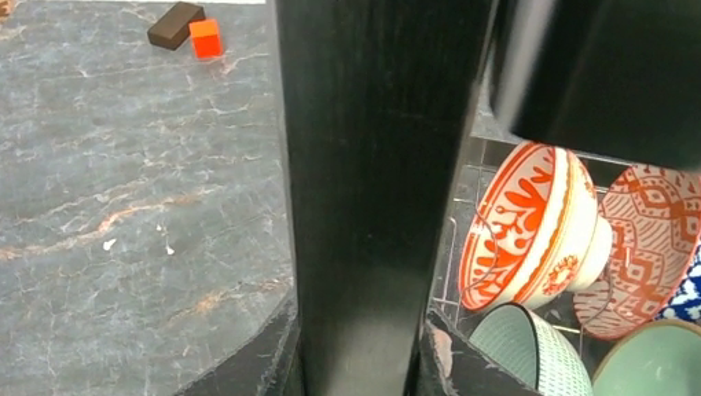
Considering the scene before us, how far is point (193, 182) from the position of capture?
1.617ft

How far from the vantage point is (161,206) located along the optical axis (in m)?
0.48

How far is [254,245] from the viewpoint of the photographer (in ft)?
1.48

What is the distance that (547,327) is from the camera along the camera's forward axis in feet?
0.88

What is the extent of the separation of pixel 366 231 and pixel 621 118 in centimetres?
3.4

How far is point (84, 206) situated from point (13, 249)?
59 millimetres

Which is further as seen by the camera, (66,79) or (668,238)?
(66,79)

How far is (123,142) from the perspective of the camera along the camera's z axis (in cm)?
52.3

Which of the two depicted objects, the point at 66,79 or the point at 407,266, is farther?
the point at 66,79

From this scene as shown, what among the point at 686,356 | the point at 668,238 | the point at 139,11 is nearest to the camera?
the point at 686,356

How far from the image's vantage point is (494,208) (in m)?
0.34

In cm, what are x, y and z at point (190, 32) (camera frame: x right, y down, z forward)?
(-16.2, -16.7, 61.3)

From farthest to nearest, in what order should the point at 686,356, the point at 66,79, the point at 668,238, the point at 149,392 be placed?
the point at 66,79 > the point at 149,392 > the point at 668,238 > the point at 686,356

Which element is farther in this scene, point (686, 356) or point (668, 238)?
point (668, 238)

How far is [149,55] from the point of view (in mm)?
597

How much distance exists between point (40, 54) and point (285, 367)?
60.8cm

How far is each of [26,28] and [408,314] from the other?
0.67 metres

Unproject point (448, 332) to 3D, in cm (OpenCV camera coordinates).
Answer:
(1.8, 2.5, 10.9)

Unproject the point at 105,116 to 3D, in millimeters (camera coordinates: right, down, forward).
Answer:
(-220, -73, 543)

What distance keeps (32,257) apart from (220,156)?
0.16 meters

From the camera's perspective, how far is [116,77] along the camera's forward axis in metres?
0.58

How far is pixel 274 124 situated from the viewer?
21.10 inches
